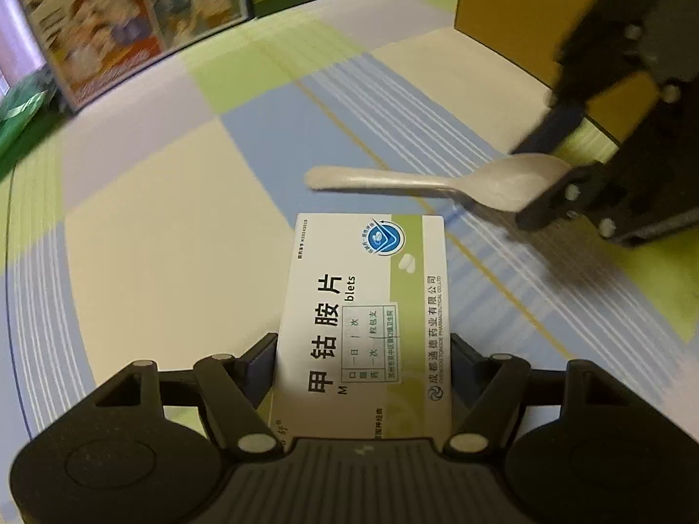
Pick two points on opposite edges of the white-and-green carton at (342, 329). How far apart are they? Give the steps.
Real size: about 6.9 cm
Endpoints: (279, 330), (448, 329)
Size in the image = sqrt((448 - 279)^2 + (330 - 329)^2) = 169 px
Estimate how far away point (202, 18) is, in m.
0.276
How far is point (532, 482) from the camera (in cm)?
4.7
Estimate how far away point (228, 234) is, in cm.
19.1
